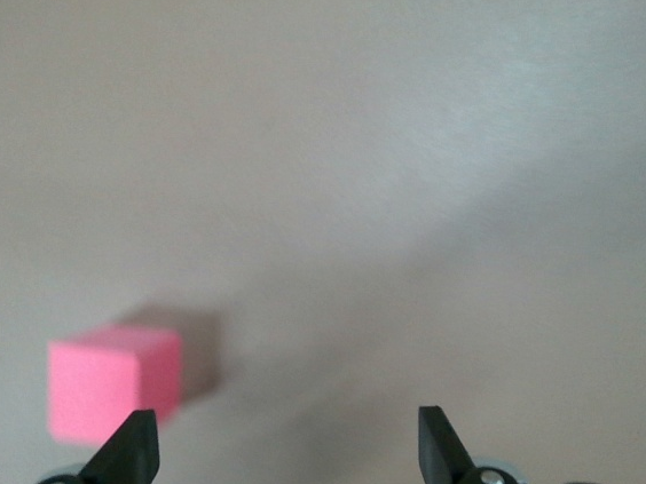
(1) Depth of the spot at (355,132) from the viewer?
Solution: ~0.299 m.
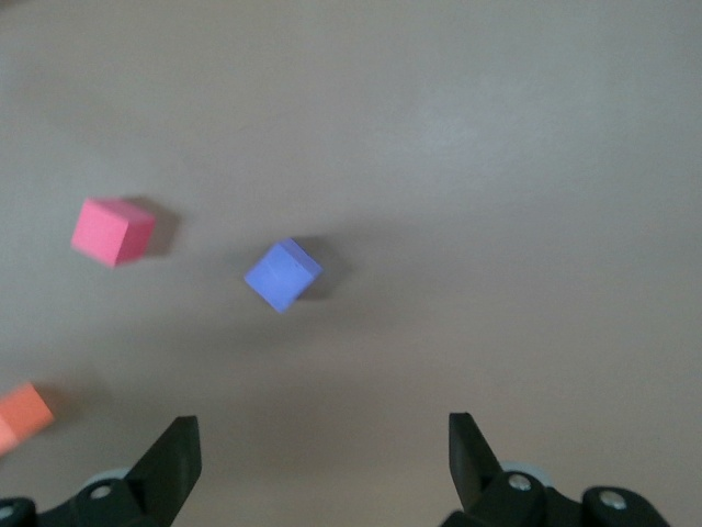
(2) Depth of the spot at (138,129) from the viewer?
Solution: ~0.524 m.
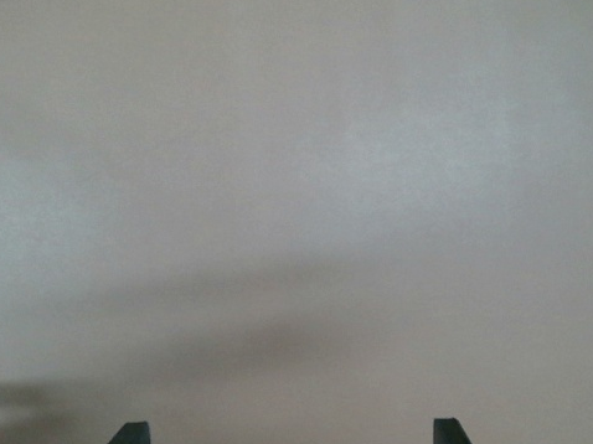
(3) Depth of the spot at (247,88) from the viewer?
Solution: ~0.599 m.
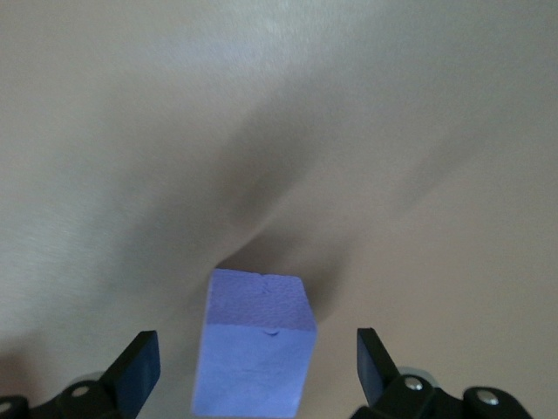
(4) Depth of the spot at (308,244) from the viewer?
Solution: ~0.221 m.
